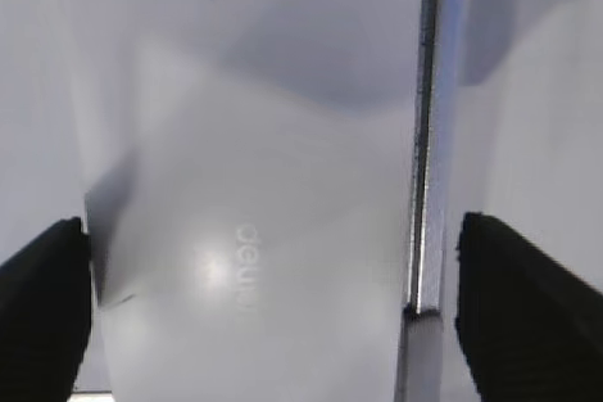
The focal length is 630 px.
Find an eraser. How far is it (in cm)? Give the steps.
Pixel: (237, 57)
Opposite edges: (86, 177), (411, 177)
Size in pixels = 411 − 86 = 325 px
True size ≈ 5.9 cm
Distance from the camera = focal length × true size / size in pixels = 630 × 5.9 / 325 = 11.4 cm
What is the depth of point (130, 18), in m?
0.11
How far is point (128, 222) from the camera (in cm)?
11.8
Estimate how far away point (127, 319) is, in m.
0.13
